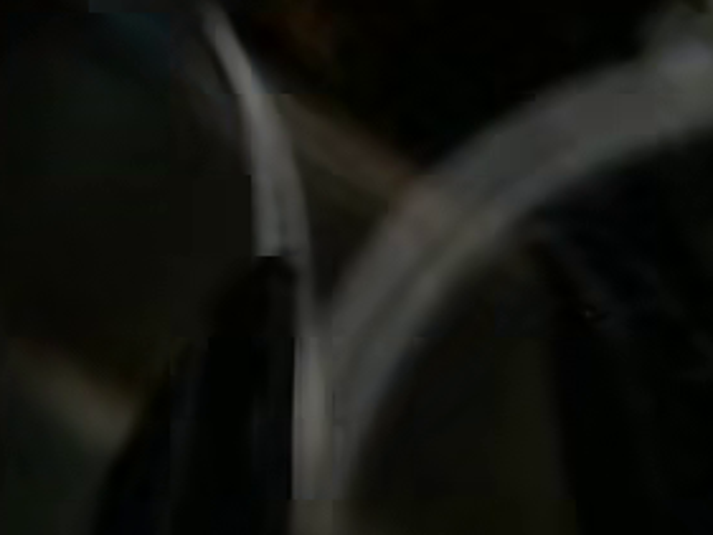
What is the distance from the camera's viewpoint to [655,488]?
77 mm

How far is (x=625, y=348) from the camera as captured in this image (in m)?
0.086

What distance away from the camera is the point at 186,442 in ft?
0.257

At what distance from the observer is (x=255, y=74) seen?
44.7 centimetres

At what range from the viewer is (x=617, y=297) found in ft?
0.306

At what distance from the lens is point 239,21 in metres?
0.424

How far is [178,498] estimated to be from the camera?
0.074 metres

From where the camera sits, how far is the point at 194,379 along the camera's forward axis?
8.6cm

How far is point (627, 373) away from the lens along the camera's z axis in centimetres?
8.5
